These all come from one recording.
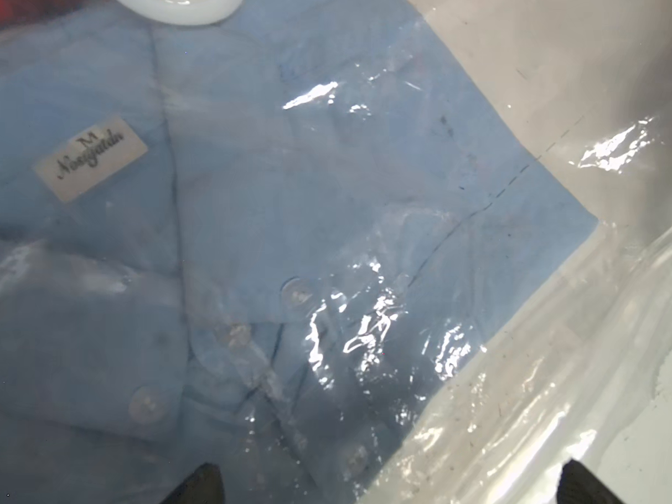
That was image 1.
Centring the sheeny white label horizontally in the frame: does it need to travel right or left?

right

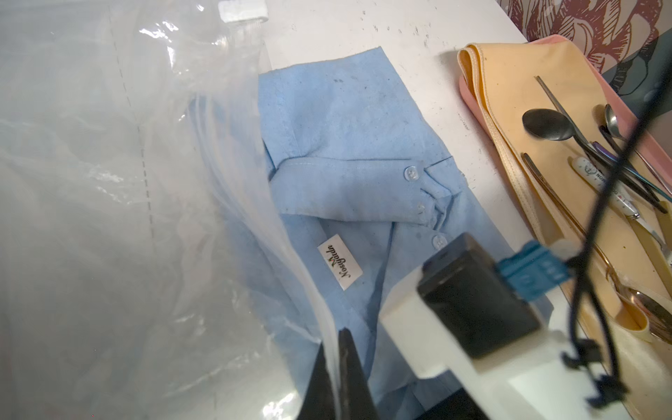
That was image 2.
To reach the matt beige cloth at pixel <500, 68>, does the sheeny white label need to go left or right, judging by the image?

right

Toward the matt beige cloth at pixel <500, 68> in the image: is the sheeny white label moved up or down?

up

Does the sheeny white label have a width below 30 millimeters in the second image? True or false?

true

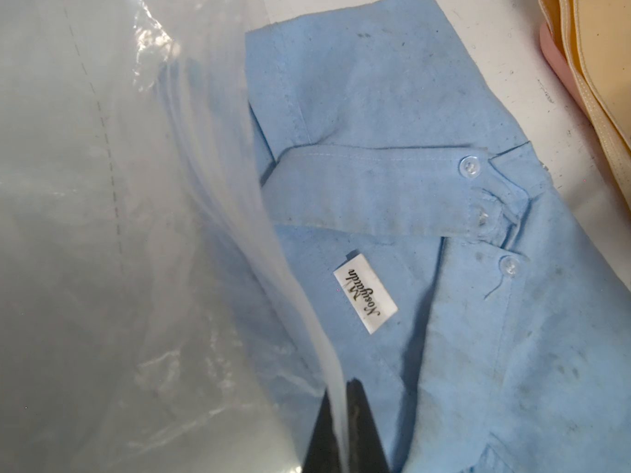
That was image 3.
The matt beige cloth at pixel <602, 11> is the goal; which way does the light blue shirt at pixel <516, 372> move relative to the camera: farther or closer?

farther

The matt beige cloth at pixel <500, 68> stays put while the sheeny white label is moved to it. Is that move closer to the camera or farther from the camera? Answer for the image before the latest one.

farther

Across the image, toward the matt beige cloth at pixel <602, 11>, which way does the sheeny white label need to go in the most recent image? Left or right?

right

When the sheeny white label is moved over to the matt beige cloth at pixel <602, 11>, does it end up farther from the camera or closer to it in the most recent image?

farther

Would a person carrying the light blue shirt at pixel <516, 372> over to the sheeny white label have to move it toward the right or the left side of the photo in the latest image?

left

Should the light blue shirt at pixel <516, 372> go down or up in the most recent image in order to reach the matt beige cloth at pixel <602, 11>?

up

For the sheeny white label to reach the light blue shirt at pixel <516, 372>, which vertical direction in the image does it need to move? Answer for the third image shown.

down

